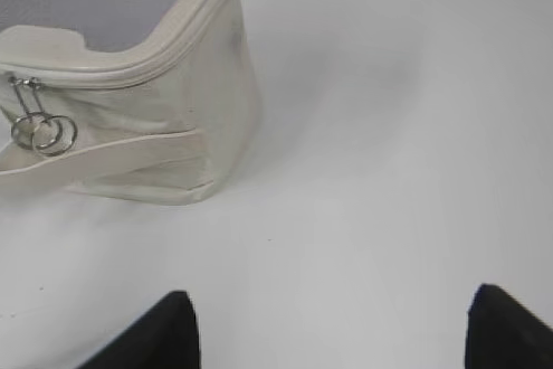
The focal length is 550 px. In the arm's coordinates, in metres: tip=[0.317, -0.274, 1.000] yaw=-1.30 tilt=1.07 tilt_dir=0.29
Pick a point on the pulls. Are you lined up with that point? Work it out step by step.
Pulls: pixel (43, 135)
Where the gripper would land if lowered straight down: below the picture
Gap right in the picture ~ -0.189 m
Gap up in the picture ~ 0.209 m
Picture right, in the arm's axes = (cos(yaw), sin(yaw)) = (cos(-1.30), sin(-1.30)) = (0.267, -0.964)
Picture up, in the arm's axes = (-sin(yaw), cos(yaw)) = (0.964, 0.267)
Move = gap right * picture right + gap up * picture up = -0.189 * (0.267, -0.964) + 0.209 * (0.964, 0.267) = (0.151, 0.238) m
Goal = tip + move = (0.317, -0.274) + (0.151, 0.238) = (0.468, -0.036) m
Distance to move = sqrt(0.151**2 + 0.238**2) = 0.282 m
Lined up (within 0.02 m)? 0.282 >= 0.02, so no
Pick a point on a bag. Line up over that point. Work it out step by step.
Bag: pixel (139, 105)
Where the gripper would land if lowered straight down: below the picture
Gap right in the picture ~ -0.118 m
Gap up in the picture ~ 0.205 m
Picture right, in the arm's axes = (cos(yaw), sin(yaw)) = (cos(-1.30), sin(-1.30)) = (0.267, -0.964)
Picture up, in the arm's axes = (-sin(yaw), cos(yaw)) = (0.964, 0.267)
Move = gap right * picture right + gap up * picture up = -0.118 * (0.267, -0.964) + 0.205 * (0.964, 0.267) = (0.166, 0.168) m
Goal = tip + move = (0.317, -0.274) + (0.166, 0.168) = (0.483, -0.106) m
Distance to move = sqrt(0.166**2 + 0.168**2) = 0.236 m
Lined up before the move (within 0.02 m)? 0.236 >= 0.02, so no
